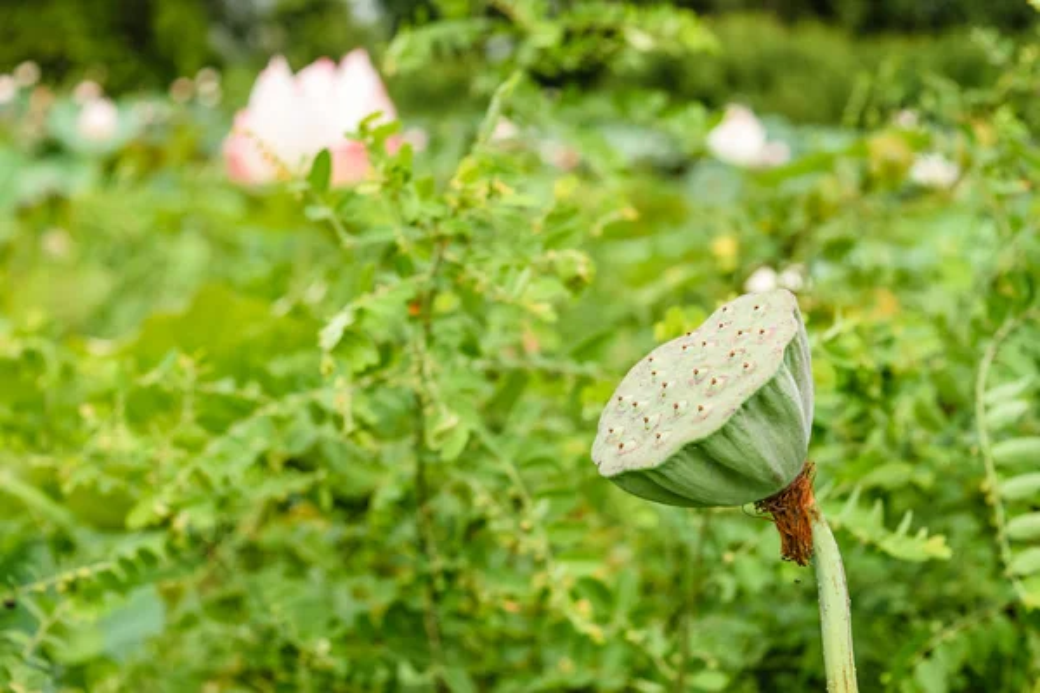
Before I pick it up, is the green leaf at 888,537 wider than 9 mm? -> yes
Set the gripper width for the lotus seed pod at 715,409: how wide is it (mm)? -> 85 mm
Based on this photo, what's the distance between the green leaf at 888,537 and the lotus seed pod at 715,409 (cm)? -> 26.8 cm
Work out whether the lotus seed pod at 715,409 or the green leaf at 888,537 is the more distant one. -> the green leaf
